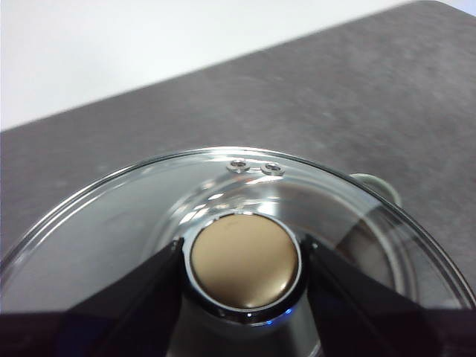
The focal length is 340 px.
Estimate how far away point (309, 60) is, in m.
0.79
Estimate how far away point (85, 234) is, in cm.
17.6
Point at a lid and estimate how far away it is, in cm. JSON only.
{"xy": [159, 200], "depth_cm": 19.0}
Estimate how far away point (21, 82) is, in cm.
60.0
